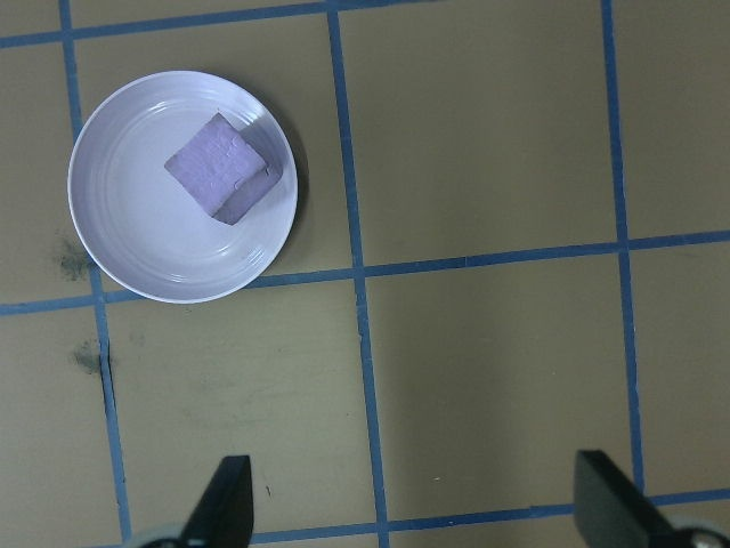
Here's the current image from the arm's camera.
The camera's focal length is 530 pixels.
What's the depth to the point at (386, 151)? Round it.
Somewhere near 47 cm.
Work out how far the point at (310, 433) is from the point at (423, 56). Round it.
About 35 cm.
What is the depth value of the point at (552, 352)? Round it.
Around 48 cm.
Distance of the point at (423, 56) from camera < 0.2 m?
No.
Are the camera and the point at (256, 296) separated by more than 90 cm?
No.
